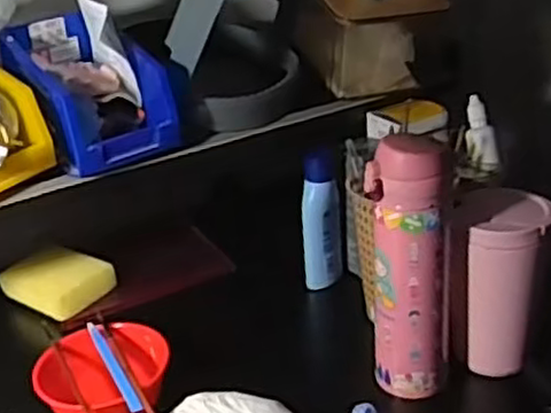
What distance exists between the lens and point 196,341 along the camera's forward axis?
2.590 ft

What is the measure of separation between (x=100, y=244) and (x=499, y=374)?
0.447 meters

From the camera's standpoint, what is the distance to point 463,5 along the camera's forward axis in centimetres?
115.7

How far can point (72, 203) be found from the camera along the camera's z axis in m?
0.839

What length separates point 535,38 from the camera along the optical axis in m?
1.072

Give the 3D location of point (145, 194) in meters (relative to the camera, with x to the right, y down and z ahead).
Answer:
(-0.145, -0.013, 0.860)

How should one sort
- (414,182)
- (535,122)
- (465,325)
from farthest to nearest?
1. (535,122)
2. (465,325)
3. (414,182)

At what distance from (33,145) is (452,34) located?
75.2 cm

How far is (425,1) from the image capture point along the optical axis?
0.781 m

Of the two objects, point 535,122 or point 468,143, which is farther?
point 535,122

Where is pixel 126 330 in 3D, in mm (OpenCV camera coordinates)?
(-131, 110, 680)

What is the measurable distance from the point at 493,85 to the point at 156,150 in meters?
0.657

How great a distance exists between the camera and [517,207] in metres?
0.635

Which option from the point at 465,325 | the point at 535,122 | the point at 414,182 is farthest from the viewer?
the point at 535,122

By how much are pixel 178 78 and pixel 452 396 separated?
0.381m

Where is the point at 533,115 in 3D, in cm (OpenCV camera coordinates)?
(37.7, -13.3, 111.9)

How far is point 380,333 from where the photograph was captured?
649 mm

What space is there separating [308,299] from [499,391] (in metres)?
0.231

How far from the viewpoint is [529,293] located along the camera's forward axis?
2.067ft

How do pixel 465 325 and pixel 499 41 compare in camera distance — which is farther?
pixel 499 41

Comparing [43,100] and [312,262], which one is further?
[312,262]

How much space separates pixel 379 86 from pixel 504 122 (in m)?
0.416

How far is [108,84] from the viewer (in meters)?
0.722
